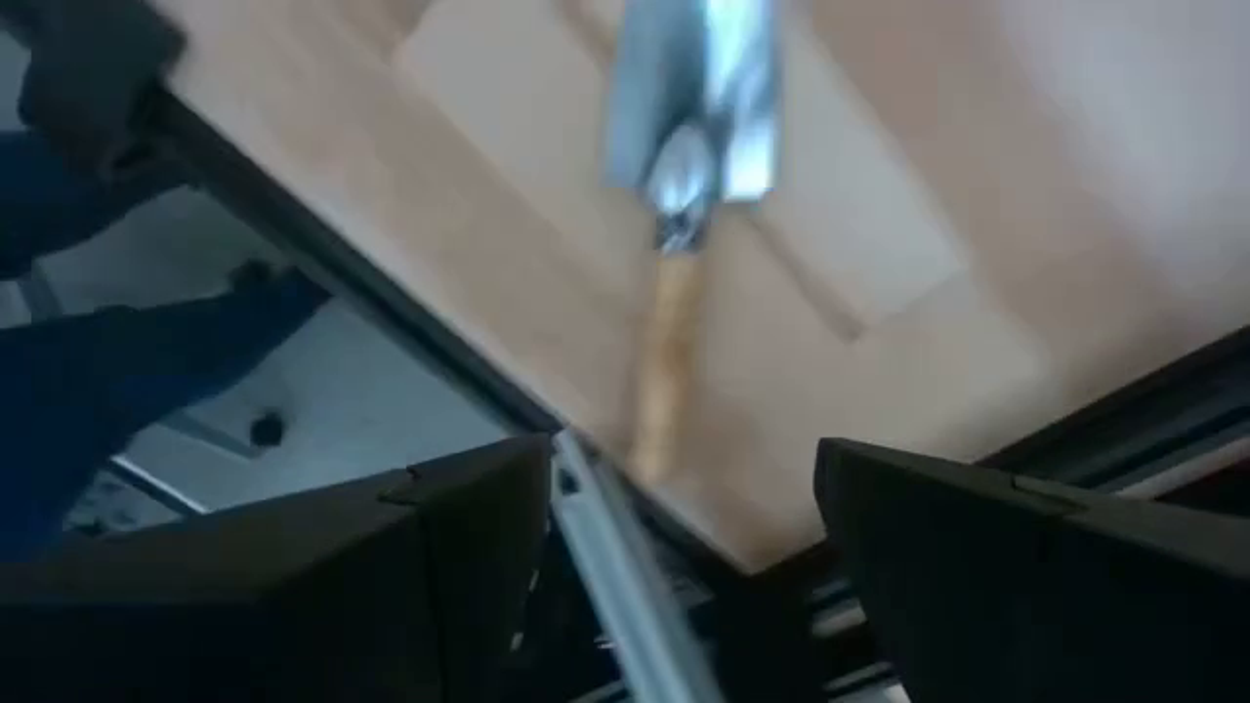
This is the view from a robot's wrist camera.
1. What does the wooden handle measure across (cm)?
1.7 cm.
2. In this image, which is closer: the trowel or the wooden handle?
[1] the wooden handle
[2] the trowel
[2]
